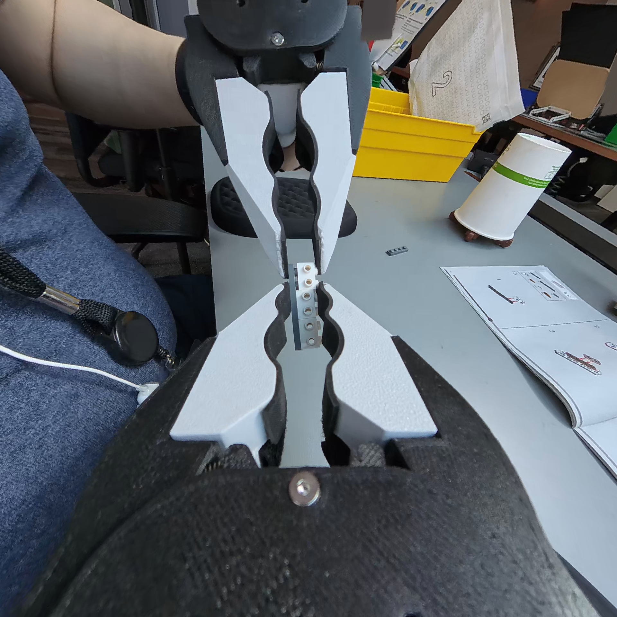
Pixel (x=611, y=535) has a depth from the camera of 0.158 m.
Pixel (x=441, y=181) sits 0.530 m from the camera.
Pixel (x=92, y=309) has a depth from the camera of 0.128 m.
Of pixel (x=190, y=247) and pixel (x=192, y=176), the camera is closer to pixel (x=192, y=176).
